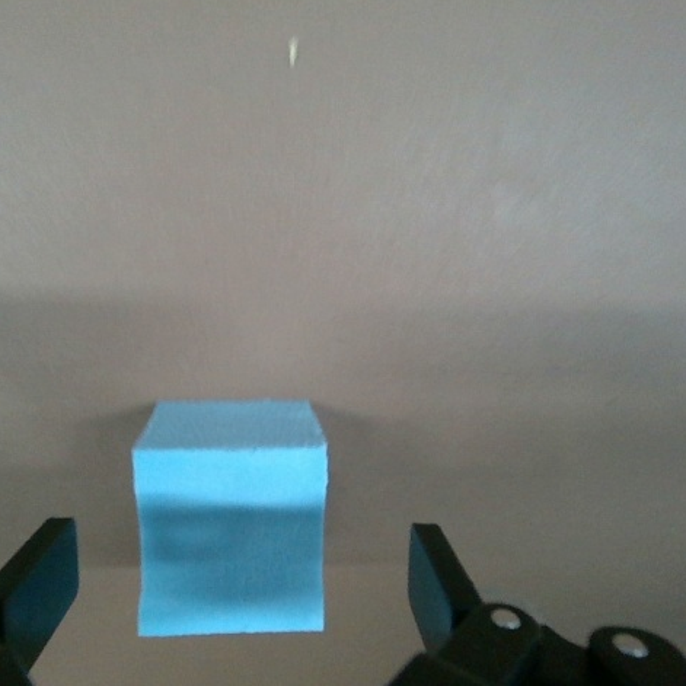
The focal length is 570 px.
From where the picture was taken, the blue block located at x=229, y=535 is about 0.16 metres away.
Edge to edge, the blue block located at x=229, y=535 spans 0.05 metres.
